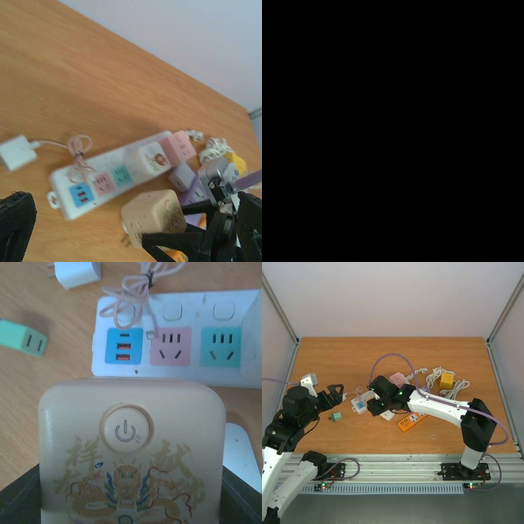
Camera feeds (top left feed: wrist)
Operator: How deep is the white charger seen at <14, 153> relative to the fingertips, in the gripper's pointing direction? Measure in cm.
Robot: 19.0 centimeters.
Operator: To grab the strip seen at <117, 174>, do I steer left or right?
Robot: Left.
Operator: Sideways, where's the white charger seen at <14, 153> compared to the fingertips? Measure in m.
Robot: Left by 0.175 meters.
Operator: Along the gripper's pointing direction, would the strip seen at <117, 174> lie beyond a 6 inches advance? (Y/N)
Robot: Y.
